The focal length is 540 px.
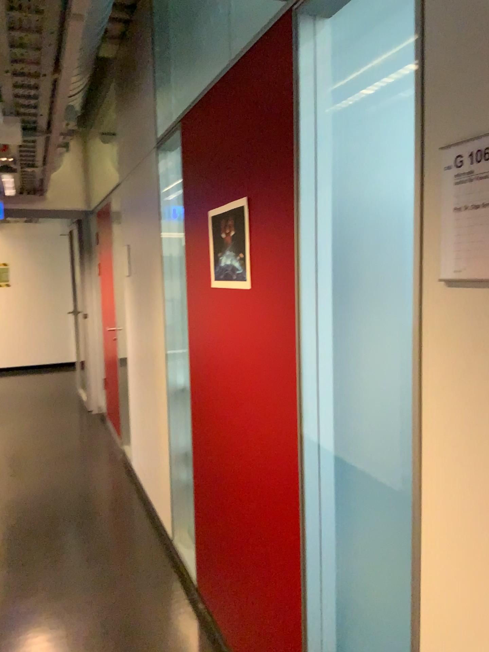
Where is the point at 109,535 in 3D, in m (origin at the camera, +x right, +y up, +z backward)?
(-0.77, -1.25, -3.14)

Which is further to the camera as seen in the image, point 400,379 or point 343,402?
point 343,402

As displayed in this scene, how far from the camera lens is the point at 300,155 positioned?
1384mm

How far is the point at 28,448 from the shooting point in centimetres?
468

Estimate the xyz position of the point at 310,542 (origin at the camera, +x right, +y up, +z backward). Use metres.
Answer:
(0.18, -0.61, -1.48)

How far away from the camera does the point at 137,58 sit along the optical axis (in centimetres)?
343

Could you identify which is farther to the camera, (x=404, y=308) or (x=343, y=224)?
(x=343, y=224)

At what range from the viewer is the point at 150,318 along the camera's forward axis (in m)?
3.26

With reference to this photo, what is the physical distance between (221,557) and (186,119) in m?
1.72

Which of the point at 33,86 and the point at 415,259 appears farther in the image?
the point at 33,86

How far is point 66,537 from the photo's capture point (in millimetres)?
3125

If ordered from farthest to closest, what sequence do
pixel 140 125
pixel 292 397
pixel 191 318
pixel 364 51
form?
pixel 140 125
pixel 191 318
pixel 292 397
pixel 364 51

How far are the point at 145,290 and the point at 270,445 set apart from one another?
76.6 inches

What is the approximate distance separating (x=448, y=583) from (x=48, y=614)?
213 centimetres

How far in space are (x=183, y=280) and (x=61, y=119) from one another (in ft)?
3.97

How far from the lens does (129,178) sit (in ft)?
11.1

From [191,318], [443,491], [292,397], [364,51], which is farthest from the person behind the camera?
[191,318]

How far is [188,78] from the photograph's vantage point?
2797 millimetres

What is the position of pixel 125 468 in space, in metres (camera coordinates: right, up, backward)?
(-0.89, -1.12, -4.07)

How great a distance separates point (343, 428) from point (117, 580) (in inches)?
73.3

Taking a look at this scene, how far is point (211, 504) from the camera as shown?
2195mm

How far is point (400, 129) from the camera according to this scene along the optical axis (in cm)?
111

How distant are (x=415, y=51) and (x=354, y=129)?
358mm
